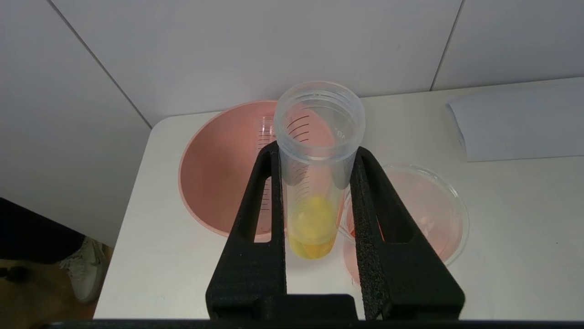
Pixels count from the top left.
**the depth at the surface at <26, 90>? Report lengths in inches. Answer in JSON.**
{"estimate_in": 14.8}

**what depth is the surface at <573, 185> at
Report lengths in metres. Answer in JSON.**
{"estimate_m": 0.297}

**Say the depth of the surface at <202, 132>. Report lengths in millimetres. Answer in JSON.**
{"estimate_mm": 301}

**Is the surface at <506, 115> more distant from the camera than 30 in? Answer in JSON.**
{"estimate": false}

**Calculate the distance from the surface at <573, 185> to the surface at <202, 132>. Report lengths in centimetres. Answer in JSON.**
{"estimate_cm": 38.2}

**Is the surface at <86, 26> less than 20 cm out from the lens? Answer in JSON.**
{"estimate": false}

